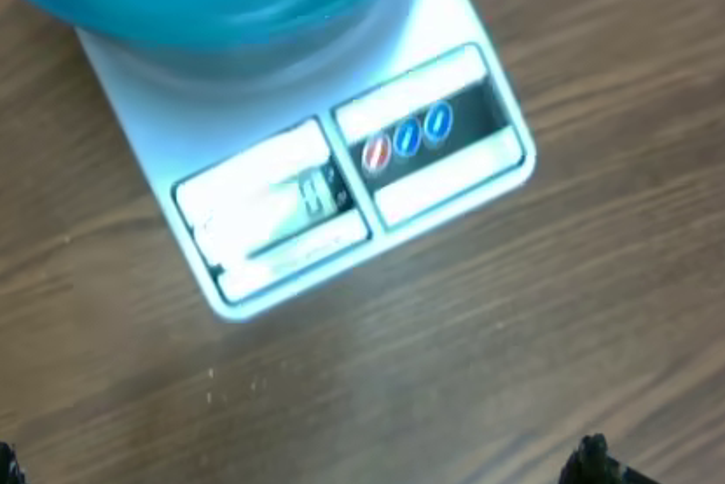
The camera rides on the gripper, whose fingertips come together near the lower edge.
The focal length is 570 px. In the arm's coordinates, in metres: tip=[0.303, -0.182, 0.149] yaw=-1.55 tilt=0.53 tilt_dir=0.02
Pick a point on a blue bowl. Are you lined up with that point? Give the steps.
Blue bowl: at (198, 4)
Spot straight below the gripper: (296, 380)
Gap right in the image ≈ -0.038 m
Gap up in the image ≈ 0.145 m
Image right, in the arm's axes = (cos(yaw), sin(yaw)) = (cos(-1.55), sin(-1.55)) = (0.021, -1.000)
Image up, in the arm's axes = (-sin(yaw), cos(yaw)) = (1.000, 0.021)
Move = gap right · image right + gap up · image up = -0.038 · (0.021, -1.000) + 0.145 · (1.000, 0.021) = (0.144, 0.041) m
Goal = tip + move = (0.303, -0.182) + (0.144, 0.041) = (0.447, -0.141) m
Length of the move = √(0.144² + 0.041²) = 0.150 m
Lined up (within 0.02 m)? 0.150 ≥ 0.02, so no
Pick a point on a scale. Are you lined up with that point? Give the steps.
Scale: at (315, 158)
Spot straight below the gripper: (296, 380)
Gap right in the image ≈ 0.007 m
Gap up in the image ≈ 0.092 m
Image right, in the arm's axes = (cos(yaw), sin(yaw)) = (cos(-1.55), sin(-1.55)) = (0.021, -1.000)
Image up, in the arm's axes = (-sin(yaw), cos(yaw)) = (1.000, 0.021)
Move = gap right · image right + gap up · image up = 0.007 · (0.021, -1.000) + 0.092 · (1.000, 0.021) = (0.092, -0.005) m
Goal = tip + move = (0.303, -0.182) + (0.092, -0.005) = (0.395, -0.187) m
Length of the move = √(0.092² + (-0.005)²) = 0.092 m
Lined up (within 0.02 m)? 0.092 ≥ 0.02, so no
